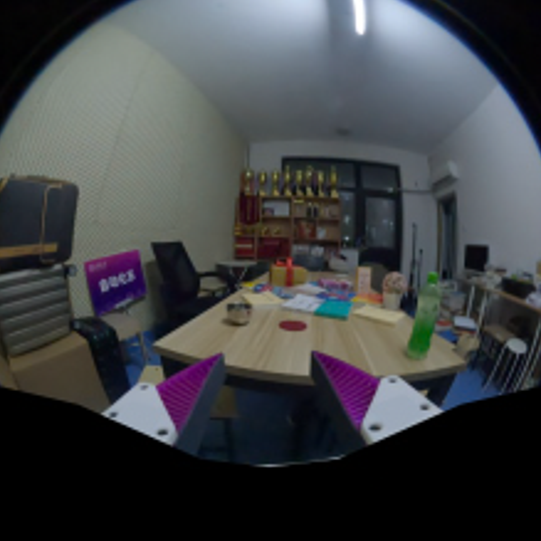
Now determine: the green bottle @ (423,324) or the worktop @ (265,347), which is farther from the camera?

The worktop sits farther back.

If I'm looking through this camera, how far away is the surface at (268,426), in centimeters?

105.3cm from the camera.

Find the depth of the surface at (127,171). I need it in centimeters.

Maybe 130.5cm.

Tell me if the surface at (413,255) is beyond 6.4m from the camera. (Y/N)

N

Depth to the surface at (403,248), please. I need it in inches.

Maybe 137.0in.

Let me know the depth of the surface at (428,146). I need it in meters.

Close to 2.677m.

